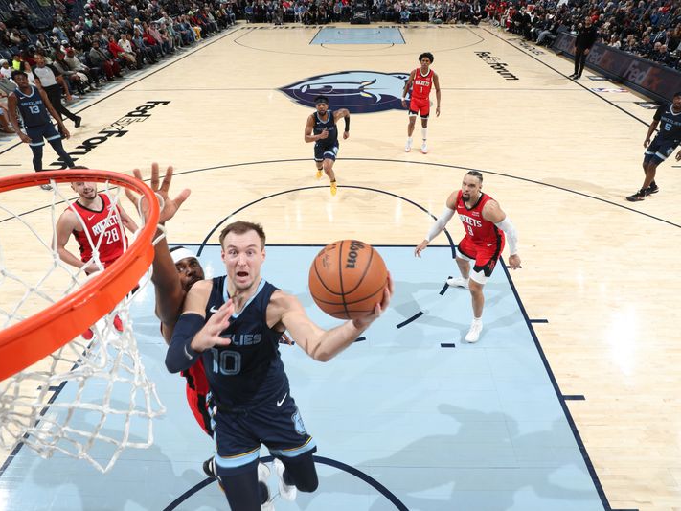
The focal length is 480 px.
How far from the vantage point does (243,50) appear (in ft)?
63.9

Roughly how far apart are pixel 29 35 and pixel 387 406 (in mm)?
19905

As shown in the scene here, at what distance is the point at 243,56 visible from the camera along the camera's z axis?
60.2 feet

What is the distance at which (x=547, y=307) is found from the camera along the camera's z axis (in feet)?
16.9

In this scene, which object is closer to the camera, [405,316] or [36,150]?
[405,316]

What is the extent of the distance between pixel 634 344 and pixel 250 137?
7.88 metres

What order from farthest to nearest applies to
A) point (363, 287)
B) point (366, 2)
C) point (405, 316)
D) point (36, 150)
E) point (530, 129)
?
point (366, 2) → point (530, 129) → point (36, 150) → point (405, 316) → point (363, 287)

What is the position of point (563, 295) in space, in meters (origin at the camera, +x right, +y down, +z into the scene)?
(2.42, 0.44, 5.30)

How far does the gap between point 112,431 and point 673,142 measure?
7889mm

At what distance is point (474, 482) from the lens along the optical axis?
3.41 metres

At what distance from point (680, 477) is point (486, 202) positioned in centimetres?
244

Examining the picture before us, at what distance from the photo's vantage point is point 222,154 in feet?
30.0

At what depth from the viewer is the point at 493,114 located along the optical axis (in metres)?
11.4

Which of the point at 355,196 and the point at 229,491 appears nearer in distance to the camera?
the point at 229,491

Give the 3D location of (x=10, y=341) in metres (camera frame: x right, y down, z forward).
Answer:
(-1.15, 0.30, 1.65)

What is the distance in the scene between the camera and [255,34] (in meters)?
23.1

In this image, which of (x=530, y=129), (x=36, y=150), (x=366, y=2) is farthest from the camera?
(x=366, y=2)

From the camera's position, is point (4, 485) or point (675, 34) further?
point (675, 34)

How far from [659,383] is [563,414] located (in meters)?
1.02

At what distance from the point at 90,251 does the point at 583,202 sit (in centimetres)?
666

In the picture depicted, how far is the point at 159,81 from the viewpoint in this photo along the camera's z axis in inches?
580

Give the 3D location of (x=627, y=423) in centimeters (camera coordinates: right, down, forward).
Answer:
(226, 132, 385)

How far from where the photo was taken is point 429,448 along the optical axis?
365 cm
